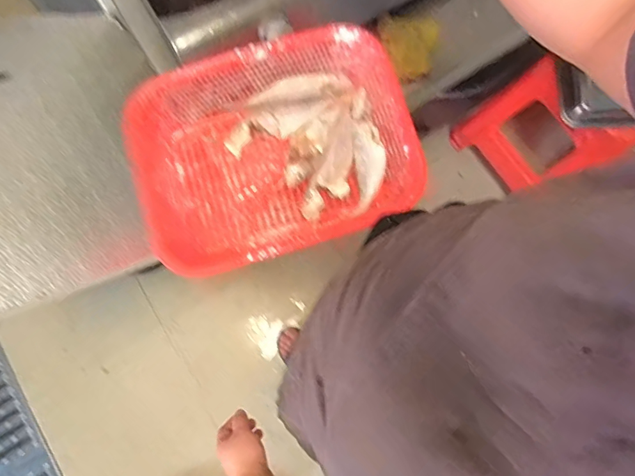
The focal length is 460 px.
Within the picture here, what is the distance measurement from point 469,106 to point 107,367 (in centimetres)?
131.9

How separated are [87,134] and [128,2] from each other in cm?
24.7

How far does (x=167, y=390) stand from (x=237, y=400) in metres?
0.216

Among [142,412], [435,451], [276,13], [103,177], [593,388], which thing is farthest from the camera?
[142,412]

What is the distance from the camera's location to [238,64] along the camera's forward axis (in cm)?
67.0

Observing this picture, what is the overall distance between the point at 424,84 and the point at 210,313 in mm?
948

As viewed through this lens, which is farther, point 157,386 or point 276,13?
point 157,386

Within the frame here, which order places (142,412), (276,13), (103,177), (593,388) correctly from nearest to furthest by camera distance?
(593,388) < (276,13) < (103,177) < (142,412)

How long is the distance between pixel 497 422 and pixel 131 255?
0.657 meters

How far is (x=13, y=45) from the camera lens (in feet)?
2.782

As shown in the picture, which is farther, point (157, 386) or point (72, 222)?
point (157, 386)

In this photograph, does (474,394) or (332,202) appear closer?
(474,394)

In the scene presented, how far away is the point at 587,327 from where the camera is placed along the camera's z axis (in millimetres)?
255

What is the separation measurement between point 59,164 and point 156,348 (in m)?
0.776

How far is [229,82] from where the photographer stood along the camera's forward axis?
0.700 metres

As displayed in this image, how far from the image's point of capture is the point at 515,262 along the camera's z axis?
1.040 feet

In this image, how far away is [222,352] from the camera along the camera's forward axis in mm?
1416

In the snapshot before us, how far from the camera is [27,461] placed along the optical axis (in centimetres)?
131.4

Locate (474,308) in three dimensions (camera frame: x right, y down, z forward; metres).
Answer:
(0.105, 0.048, 0.320)

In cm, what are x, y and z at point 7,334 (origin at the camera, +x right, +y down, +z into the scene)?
(-91.4, 28.5, 130.0)

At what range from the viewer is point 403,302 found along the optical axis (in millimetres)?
368

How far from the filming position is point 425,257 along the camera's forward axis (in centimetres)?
38.5

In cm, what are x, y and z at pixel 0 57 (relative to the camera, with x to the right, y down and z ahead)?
(-58.7, -33.4, 81.8)
